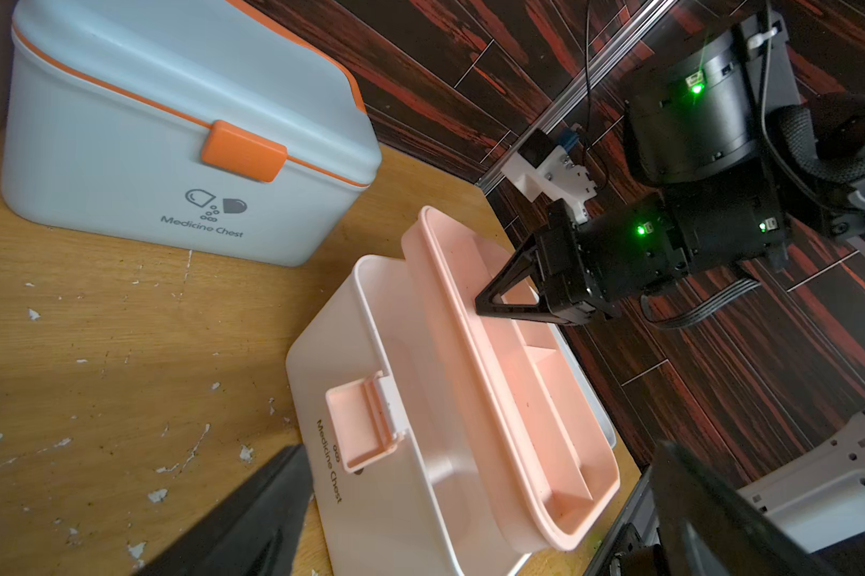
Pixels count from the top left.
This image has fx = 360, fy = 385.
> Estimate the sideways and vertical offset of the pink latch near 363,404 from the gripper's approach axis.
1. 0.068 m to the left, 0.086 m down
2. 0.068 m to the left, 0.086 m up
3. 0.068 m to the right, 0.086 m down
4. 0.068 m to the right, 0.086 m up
1. 0.068 m to the left, 0.086 m down
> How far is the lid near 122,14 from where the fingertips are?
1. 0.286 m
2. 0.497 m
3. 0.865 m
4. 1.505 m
1. 0.286 m
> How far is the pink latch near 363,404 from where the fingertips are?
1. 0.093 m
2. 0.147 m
2. 0.147 m
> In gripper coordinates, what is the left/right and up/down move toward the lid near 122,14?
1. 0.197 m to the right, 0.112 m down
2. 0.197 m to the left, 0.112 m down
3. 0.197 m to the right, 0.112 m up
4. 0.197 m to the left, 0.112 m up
4. 0.197 m to the left, 0.112 m up
